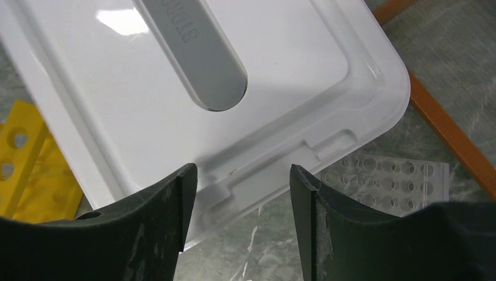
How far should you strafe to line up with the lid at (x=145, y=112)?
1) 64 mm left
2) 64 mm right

1) 64 mm left

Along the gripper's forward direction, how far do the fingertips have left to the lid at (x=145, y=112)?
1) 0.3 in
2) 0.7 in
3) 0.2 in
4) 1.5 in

4) 1.5 in

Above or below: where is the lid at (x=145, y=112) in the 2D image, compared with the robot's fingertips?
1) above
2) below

1) above

